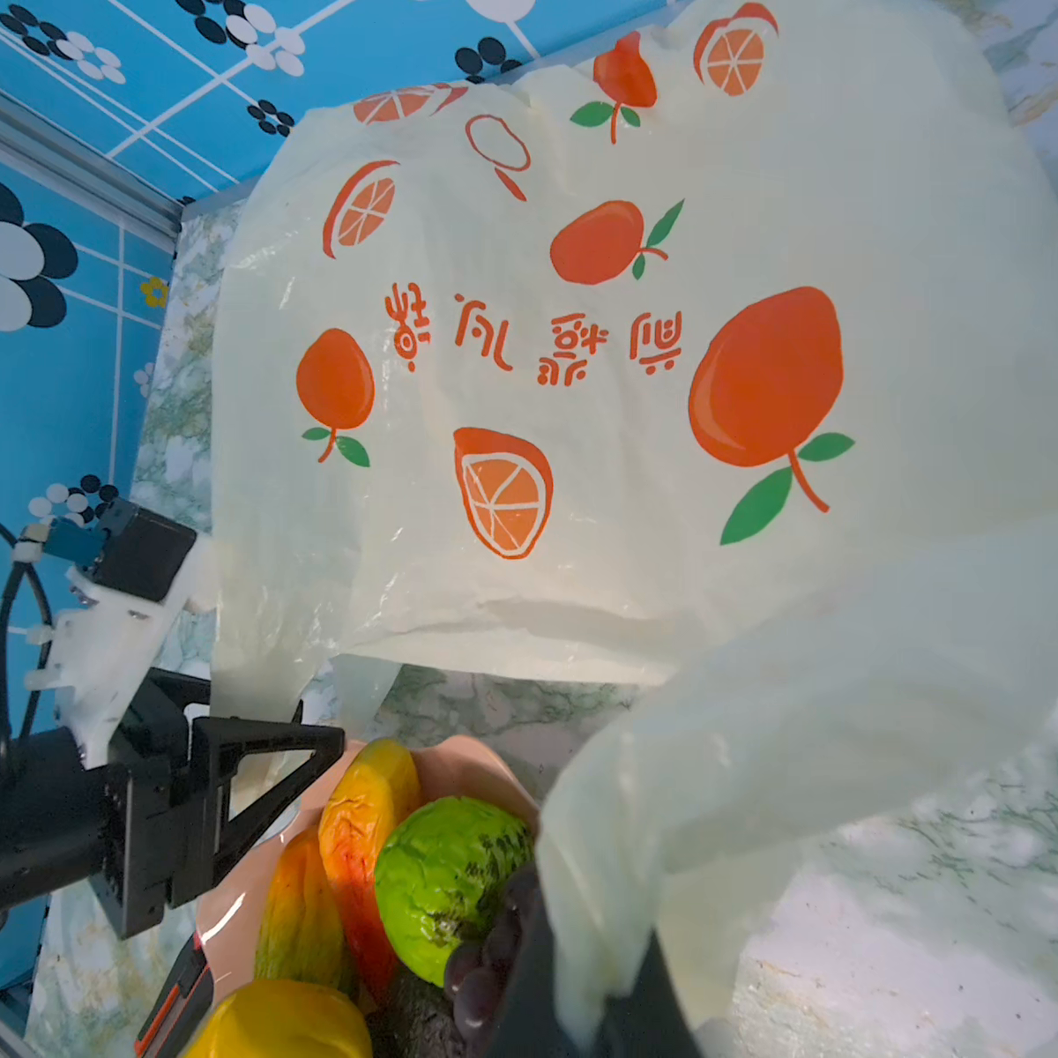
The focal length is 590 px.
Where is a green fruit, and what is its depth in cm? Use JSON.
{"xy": [460, 846], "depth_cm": 24.6}
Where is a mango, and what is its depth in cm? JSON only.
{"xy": [378, 795], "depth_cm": 28.3}
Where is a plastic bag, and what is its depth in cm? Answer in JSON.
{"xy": [666, 398], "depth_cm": 17.2}
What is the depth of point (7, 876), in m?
0.207
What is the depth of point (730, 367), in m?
0.167
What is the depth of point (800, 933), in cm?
24.9
